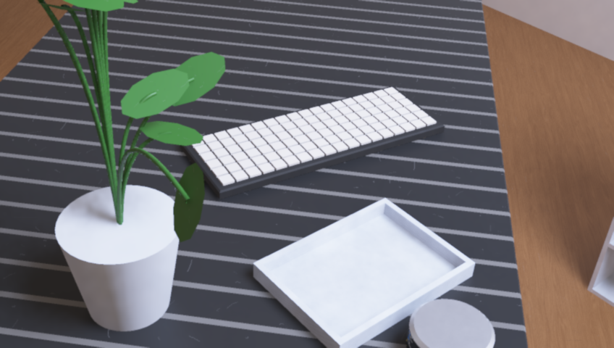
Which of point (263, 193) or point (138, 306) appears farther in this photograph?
point (263, 193)

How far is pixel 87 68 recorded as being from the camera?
122.1cm

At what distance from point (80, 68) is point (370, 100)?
591 millimetres

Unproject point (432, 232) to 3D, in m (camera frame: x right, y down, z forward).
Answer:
(0.148, 0.069, 0.897)

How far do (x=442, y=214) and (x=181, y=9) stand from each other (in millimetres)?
708

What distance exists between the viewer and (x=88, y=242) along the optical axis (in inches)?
28.46

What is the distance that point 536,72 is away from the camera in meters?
3.196

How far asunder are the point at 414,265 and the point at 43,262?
1.379ft

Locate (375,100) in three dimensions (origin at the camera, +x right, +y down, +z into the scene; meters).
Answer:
(0.103, -0.111, 1.147)

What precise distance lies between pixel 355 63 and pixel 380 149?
0.263m

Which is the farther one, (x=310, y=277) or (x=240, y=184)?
(x=240, y=184)

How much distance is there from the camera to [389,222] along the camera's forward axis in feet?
3.071

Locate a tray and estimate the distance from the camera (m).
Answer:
(362, 274), 0.859 m

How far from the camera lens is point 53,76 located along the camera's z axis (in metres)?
1.195

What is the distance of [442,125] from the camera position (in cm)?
110.5

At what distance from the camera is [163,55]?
1269 mm

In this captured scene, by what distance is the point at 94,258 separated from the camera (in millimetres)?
705
